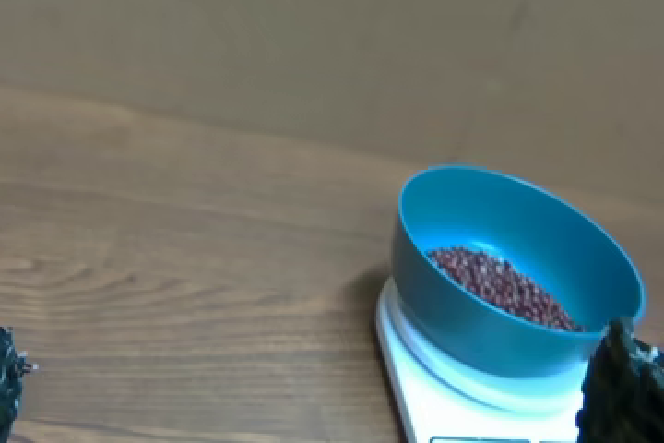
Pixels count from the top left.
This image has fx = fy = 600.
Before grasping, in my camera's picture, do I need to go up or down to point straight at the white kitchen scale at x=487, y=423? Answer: Down.
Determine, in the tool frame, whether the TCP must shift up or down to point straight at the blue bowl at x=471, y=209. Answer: Down.
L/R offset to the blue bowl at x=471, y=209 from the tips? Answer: Right by 12.6cm.
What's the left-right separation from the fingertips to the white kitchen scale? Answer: Right by 10.7cm.
